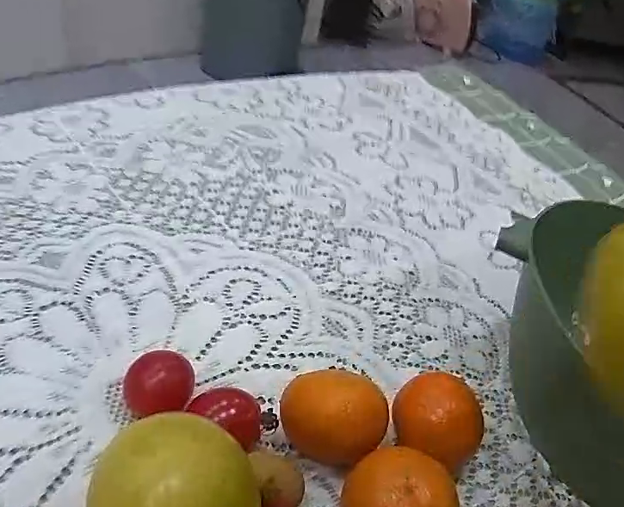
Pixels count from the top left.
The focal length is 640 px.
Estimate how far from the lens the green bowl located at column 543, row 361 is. around 26.4 cm
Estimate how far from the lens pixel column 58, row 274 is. around 32.5 cm
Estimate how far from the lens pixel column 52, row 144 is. around 43.2 cm
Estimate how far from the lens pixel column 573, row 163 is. around 60.9 cm
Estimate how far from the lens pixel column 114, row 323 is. around 30.8 cm
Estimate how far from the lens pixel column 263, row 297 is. around 34.6 cm
